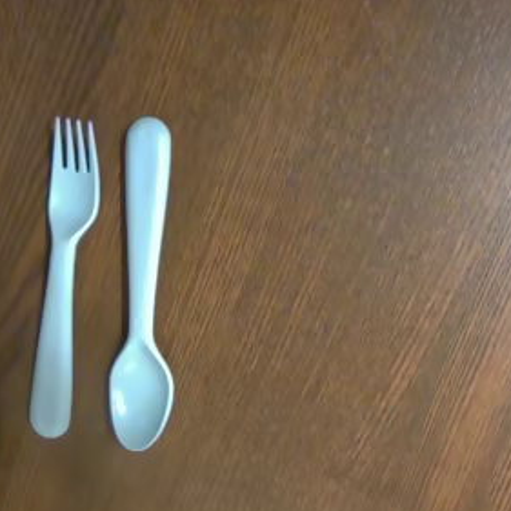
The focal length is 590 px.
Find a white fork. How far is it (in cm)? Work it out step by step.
Pixel: (64, 271)
Opposite edges: (52, 437), (80, 122)
Size in the image = √((80 - 52)² + (437 - 122)²) = 316 px
True size ≈ 15.9 cm
Distance from the camera = focal length × true size / size in the image = 590 × 15.9 / 316 = 29.7 cm
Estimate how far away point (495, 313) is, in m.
0.276
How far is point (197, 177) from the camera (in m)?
0.284
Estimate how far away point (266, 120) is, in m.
0.276
